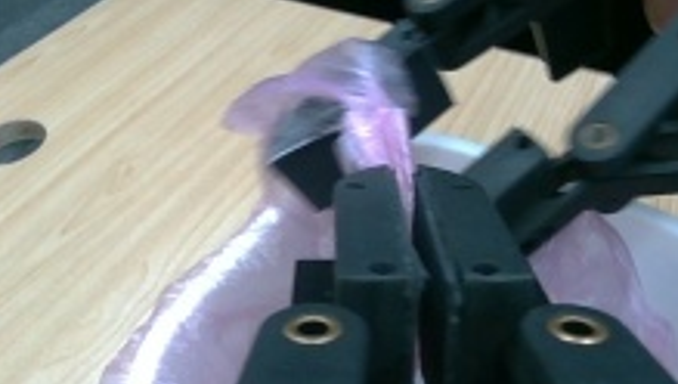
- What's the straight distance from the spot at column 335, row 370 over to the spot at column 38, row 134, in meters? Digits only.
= 0.457
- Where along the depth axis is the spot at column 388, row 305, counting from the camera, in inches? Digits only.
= 3.0
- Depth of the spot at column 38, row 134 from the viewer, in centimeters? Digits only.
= 46.8
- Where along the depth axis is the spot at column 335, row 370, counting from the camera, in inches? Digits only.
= 2.6
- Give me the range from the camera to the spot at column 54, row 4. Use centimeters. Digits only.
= 192.3
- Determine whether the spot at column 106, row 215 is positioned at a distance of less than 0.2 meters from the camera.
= no
